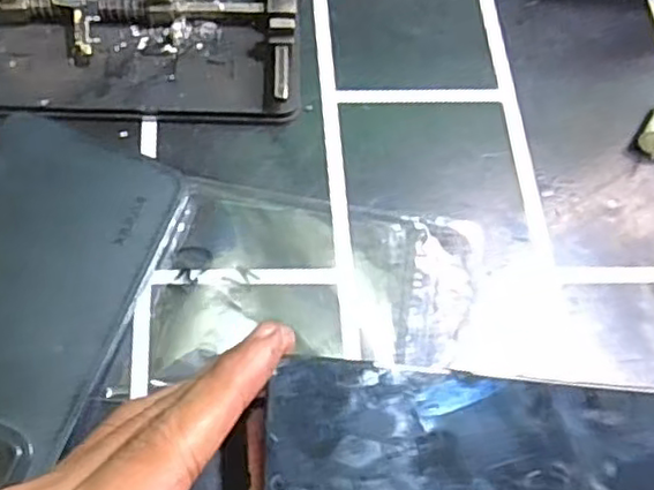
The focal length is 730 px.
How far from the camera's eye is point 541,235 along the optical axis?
278 millimetres

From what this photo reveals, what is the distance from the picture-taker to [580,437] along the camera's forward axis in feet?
0.768

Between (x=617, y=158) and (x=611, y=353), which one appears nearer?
(x=611, y=353)

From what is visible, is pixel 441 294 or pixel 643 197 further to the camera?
pixel 643 197

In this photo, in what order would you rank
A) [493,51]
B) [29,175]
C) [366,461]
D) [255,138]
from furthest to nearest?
[493,51] → [255,138] → [29,175] → [366,461]

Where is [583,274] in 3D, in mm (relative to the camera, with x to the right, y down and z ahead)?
(87, 10, 274)

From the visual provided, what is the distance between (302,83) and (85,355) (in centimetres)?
13.6

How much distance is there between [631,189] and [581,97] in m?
0.041

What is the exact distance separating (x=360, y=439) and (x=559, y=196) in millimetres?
127

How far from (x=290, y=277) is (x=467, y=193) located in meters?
0.074

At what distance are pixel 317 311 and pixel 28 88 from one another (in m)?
0.140

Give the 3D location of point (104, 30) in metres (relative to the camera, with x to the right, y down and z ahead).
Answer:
(-0.089, -0.086, 0.277)

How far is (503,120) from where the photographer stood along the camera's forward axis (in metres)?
0.297

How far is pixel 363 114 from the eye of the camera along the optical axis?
29.0cm

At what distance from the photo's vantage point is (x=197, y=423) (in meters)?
0.167

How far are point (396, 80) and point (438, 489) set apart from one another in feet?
0.517

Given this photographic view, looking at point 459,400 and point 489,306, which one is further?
point 489,306

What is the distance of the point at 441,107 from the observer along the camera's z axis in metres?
0.297

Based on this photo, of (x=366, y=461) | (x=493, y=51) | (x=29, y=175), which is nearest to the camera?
(x=366, y=461)

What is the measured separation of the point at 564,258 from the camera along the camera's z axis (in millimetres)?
276

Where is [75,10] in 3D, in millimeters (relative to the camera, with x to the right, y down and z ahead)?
(-98, -92, 269)

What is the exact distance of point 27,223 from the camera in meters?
0.240

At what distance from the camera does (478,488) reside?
22.1 cm
